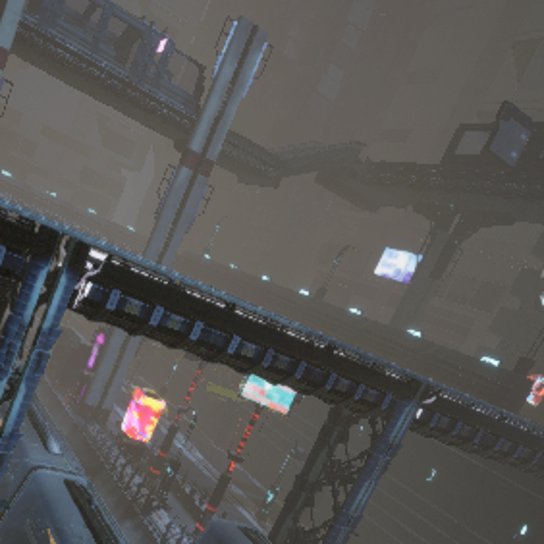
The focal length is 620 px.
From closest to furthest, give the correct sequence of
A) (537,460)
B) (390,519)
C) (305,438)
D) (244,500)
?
(537,460)
(390,519)
(244,500)
(305,438)

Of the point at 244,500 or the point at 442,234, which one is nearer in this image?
the point at 244,500

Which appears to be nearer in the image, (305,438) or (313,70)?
(305,438)

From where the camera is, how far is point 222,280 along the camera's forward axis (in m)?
60.5

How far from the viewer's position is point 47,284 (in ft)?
53.7

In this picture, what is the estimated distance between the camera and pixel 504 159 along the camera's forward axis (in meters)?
40.3

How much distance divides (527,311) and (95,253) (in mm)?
39228

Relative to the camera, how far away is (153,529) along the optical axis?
1112 inches

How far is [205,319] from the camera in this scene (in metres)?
17.7

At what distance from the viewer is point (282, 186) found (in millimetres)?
83290

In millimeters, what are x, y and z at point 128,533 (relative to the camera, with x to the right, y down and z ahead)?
(-7025, 12989, 28306)

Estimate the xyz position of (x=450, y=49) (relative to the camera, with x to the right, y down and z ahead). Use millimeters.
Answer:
(16196, -20526, 72499)

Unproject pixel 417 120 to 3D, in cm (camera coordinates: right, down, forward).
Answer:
(1352, -1406, 7190)

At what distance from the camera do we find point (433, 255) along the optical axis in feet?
152

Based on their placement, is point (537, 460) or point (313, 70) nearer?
point (537, 460)

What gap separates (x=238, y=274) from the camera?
59395 mm

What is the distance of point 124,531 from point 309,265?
184 ft

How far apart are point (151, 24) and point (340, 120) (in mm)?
42517

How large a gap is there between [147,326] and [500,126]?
2885cm

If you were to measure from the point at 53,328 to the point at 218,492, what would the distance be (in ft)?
57.8

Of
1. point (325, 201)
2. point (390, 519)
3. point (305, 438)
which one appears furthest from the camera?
point (325, 201)

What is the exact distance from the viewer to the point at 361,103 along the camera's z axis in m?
82.9

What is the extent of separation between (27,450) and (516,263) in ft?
158
